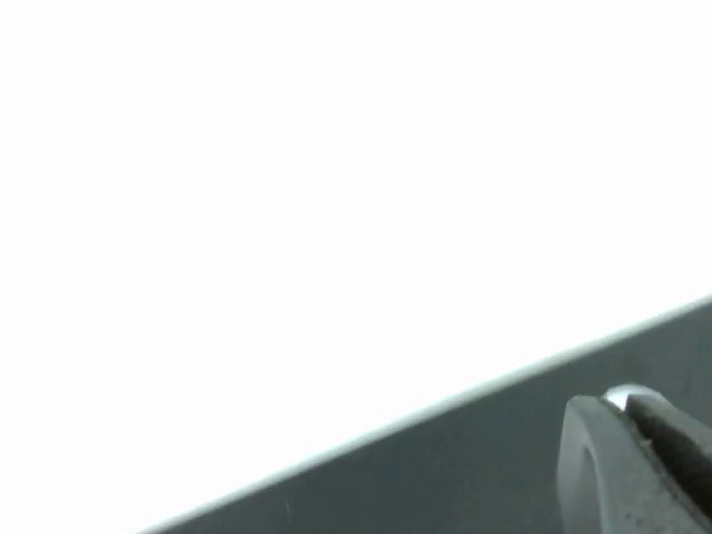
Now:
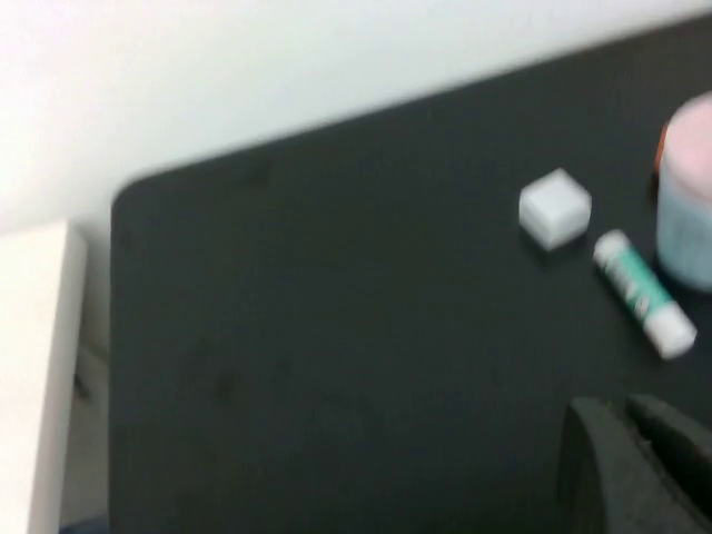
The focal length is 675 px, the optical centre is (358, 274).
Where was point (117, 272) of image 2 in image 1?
out of view
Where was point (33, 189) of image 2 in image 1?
out of view
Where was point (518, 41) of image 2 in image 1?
[372, 425]
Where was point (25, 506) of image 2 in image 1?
out of view
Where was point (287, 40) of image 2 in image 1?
[143, 462]
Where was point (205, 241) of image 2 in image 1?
out of view
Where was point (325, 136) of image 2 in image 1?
out of view
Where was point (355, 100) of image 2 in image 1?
[215, 491]
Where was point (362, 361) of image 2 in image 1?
out of view
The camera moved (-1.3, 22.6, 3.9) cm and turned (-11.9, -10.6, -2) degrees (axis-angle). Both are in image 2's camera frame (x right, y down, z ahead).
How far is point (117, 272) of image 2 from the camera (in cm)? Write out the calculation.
In image 1: out of view, so can't triangulate
Estimated depth ≈ 56.9 cm
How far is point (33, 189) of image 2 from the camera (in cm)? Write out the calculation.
In image 1: out of view, so can't triangulate
Estimated depth ≈ 62.8 cm
